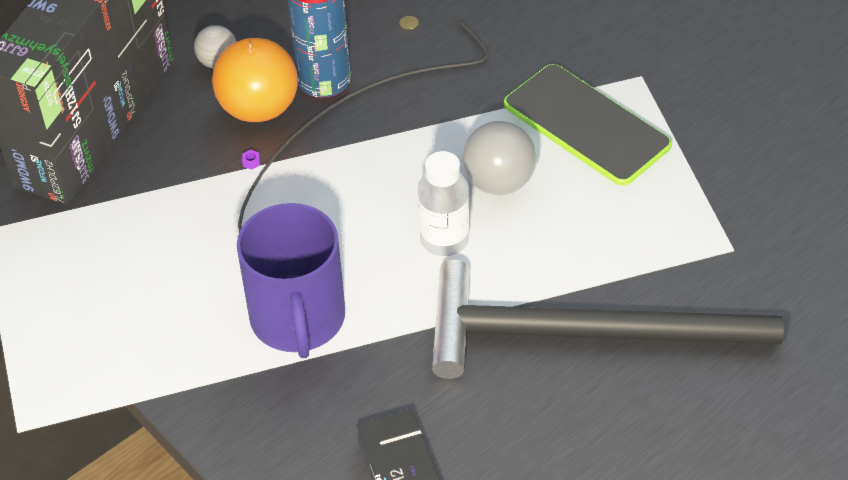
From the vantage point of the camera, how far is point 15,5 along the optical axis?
1.86 meters

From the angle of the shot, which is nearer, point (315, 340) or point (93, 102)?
point (315, 340)

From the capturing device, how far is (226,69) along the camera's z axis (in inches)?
64.59

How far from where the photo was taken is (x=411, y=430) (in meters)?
1.42

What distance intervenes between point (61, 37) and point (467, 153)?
379mm

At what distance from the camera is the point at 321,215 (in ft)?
4.85

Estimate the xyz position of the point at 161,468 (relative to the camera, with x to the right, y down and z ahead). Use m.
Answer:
(-0.373, 0.324, 2.459)

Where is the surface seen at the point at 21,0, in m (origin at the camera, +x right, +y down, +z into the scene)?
(-0.432, -0.257, 1.859)

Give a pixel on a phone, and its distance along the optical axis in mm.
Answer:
(588,124), 1662 mm

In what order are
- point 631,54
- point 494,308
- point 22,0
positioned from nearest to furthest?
point 494,308 → point 631,54 → point 22,0

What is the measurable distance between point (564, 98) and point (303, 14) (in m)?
0.27

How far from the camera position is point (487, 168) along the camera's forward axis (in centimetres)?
157.1

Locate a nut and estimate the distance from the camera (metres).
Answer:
(251, 156), 1.654 metres

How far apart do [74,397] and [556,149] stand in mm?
509

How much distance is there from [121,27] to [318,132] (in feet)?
0.70

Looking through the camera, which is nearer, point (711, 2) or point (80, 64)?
point (80, 64)

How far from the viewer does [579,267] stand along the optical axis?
61.48 inches

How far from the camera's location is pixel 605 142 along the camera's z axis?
164.6 centimetres

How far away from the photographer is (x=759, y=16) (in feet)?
5.79
